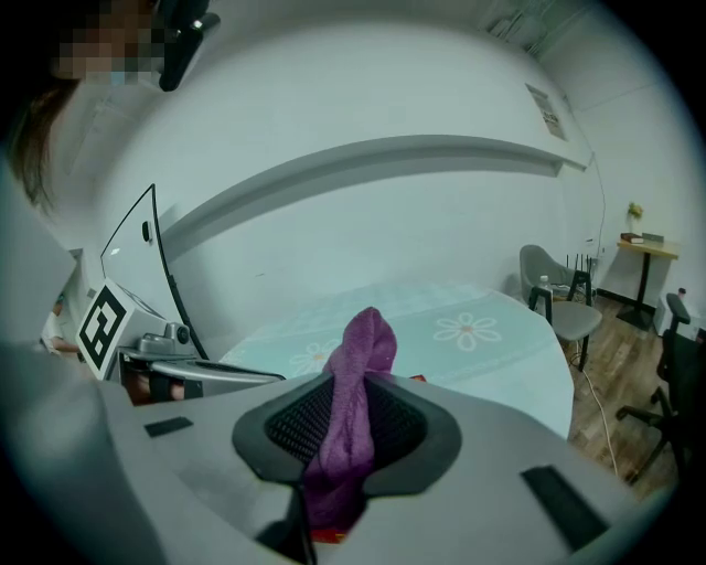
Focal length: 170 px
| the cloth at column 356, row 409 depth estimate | 89 mm |
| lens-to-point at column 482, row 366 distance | 227 mm |
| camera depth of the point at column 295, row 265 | 902 mm |
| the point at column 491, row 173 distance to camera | 783 mm |
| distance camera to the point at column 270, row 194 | 804 mm |
